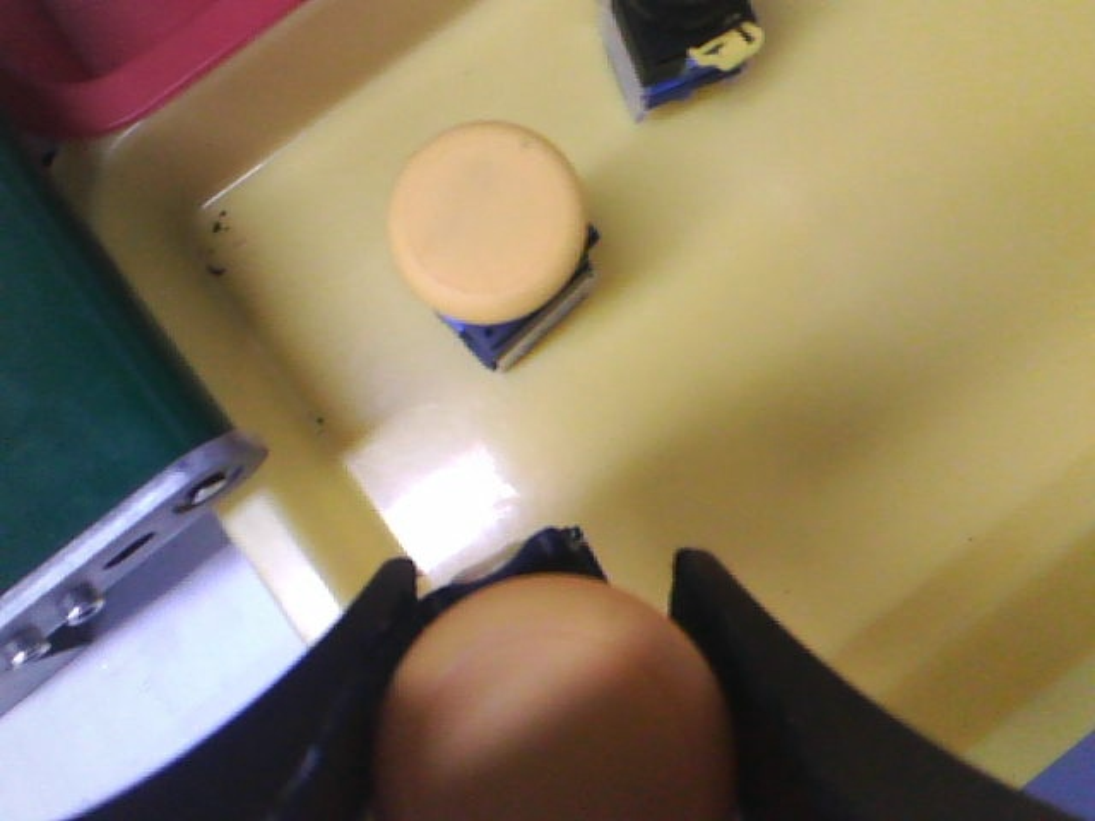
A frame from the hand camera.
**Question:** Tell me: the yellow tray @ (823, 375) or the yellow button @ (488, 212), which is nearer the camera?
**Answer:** yellow button

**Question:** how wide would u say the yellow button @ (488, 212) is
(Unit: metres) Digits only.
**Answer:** 0.038

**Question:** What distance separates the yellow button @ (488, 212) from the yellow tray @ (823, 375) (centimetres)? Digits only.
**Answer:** 11.6

